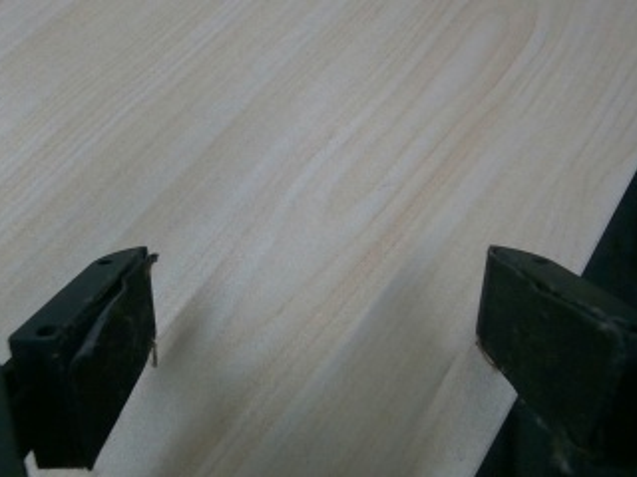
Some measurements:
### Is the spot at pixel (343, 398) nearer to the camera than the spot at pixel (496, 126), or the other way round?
The spot at pixel (343, 398)

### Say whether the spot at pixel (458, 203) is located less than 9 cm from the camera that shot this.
No

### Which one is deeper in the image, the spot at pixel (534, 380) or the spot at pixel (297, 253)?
The spot at pixel (297, 253)

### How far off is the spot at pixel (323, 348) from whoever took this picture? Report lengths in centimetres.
Around 11.5 cm

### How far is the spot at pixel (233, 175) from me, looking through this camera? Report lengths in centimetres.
Around 13.1 cm

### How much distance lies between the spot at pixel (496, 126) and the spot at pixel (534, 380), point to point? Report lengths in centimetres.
Around 8.9 cm

